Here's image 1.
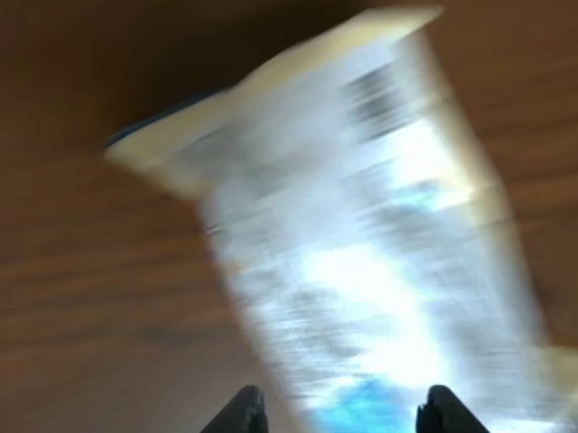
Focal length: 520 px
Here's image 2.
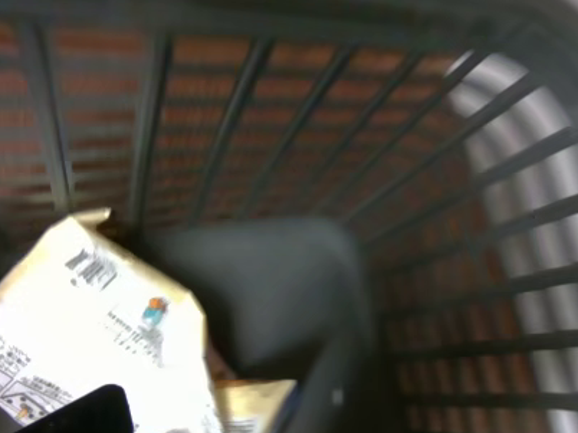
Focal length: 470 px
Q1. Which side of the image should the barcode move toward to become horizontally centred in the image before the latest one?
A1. left

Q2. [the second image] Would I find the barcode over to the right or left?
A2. left

